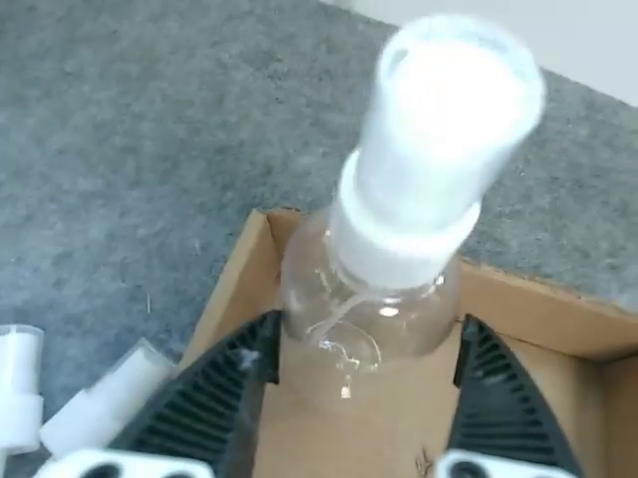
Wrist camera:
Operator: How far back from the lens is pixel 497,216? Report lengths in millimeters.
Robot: 212 mm
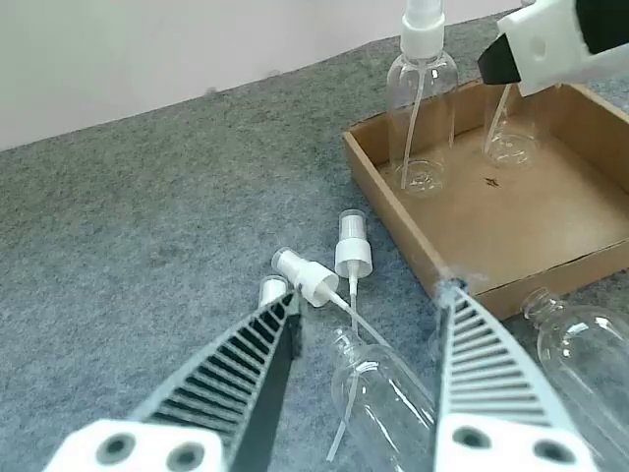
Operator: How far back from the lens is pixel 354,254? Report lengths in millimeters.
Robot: 265 mm
